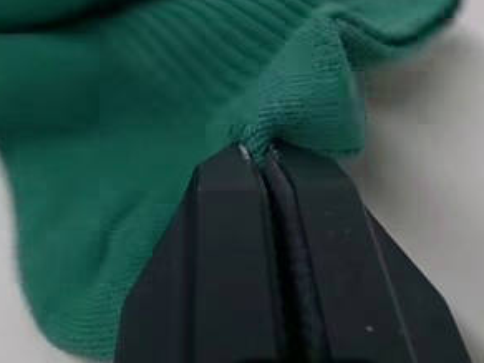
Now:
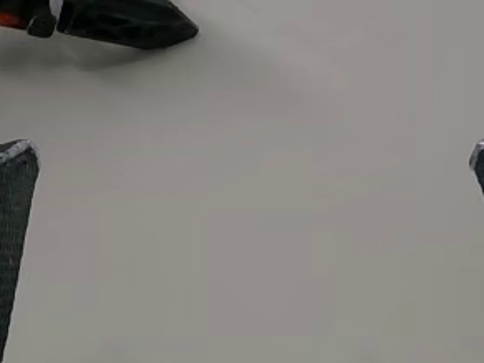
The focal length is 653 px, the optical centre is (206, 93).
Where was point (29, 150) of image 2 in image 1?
on the gripper
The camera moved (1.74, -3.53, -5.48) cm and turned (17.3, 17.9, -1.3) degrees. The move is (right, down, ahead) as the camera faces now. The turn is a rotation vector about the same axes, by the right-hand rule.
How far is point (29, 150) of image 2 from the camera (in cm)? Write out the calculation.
Match in image 1: it moves with the camera, so can't triangulate
Depth ≈ 9.9 cm
